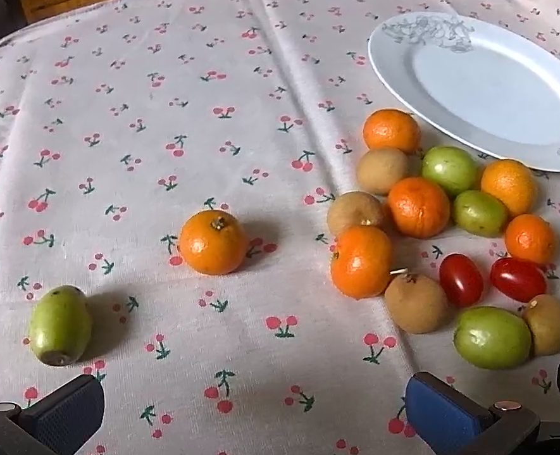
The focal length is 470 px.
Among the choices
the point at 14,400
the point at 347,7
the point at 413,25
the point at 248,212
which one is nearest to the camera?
the point at 14,400

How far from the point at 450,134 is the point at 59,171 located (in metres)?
0.238

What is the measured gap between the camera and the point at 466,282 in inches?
8.21

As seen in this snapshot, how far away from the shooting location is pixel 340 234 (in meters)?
0.224

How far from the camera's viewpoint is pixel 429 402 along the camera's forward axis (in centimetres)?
11.8

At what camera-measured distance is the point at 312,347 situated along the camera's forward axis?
7.87 inches

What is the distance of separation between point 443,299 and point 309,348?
0.062 meters

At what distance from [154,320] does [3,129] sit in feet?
0.637

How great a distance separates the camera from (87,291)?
0.695 ft

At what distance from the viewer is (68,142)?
10.87 inches

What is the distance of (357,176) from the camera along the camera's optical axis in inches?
10.15

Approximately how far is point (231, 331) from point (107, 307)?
0.060 meters

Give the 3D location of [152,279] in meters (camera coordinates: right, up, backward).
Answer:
(-0.060, -0.024, -0.217)

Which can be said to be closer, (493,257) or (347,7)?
(493,257)

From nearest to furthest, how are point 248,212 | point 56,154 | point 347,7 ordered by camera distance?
point 248,212, point 56,154, point 347,7

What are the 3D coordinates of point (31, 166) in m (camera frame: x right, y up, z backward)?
(-0.152, 0.040, -0.261)

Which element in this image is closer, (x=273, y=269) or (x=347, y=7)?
(x=273, y=269)

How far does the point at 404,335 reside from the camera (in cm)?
20.4

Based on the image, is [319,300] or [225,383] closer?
[225,383]

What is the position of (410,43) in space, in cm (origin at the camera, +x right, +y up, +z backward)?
(10.7, 15.0, -35.5)

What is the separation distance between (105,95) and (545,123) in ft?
1.054

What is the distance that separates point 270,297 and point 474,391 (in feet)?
0.337

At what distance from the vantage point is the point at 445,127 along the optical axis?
278mm
